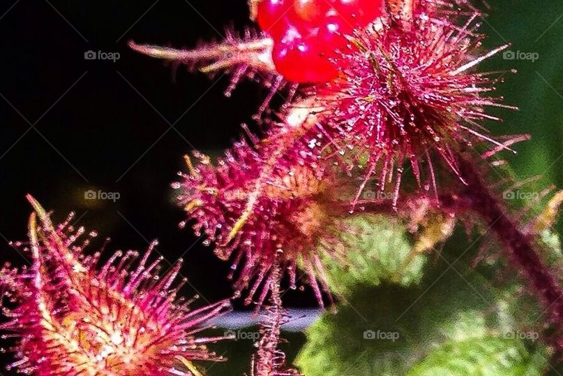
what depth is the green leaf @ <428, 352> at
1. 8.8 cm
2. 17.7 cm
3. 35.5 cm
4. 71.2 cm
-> 1
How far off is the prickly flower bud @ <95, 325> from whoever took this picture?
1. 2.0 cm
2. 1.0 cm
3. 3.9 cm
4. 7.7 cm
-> 4
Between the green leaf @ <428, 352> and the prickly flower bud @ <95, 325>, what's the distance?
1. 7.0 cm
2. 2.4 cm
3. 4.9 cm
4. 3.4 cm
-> 2
